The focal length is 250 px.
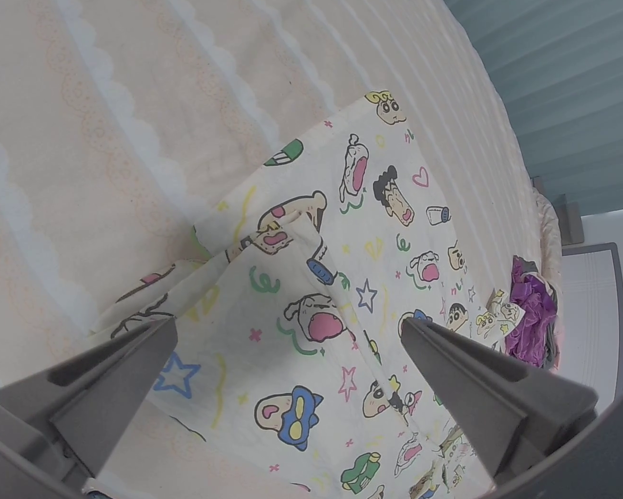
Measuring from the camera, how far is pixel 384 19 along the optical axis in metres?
0.282

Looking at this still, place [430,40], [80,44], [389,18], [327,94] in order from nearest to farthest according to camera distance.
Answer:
[80,44], [327,94], [389,18], [430,40]

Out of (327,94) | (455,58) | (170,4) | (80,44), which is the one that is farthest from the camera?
(455,58)

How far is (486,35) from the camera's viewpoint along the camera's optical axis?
82.3 cm

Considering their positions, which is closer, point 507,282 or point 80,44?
point 80,44

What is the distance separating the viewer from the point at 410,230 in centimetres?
25.2

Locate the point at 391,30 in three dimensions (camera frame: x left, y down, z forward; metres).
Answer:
(-0.137, -0.333, 0.289)

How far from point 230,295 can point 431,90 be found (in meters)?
0.427

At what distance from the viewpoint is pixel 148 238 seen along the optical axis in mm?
113

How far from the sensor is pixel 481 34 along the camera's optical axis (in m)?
0.833

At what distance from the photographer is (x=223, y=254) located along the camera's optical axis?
0.432 feet

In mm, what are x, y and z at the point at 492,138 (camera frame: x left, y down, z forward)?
(-506, -280, 557)

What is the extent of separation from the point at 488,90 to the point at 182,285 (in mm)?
1067

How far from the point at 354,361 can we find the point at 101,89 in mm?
252

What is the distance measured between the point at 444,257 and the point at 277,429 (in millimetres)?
254

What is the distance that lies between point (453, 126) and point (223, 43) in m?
0.402

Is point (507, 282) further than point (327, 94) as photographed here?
Yes

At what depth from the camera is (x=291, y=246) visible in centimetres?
16.1

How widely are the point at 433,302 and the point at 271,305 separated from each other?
20.4 centimetres

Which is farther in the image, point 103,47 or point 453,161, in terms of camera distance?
point 453,161

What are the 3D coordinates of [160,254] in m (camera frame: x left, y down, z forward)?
(0.078, 0.005, 0.116)

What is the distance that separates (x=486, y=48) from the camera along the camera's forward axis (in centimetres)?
87.6

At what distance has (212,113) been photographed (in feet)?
0.437
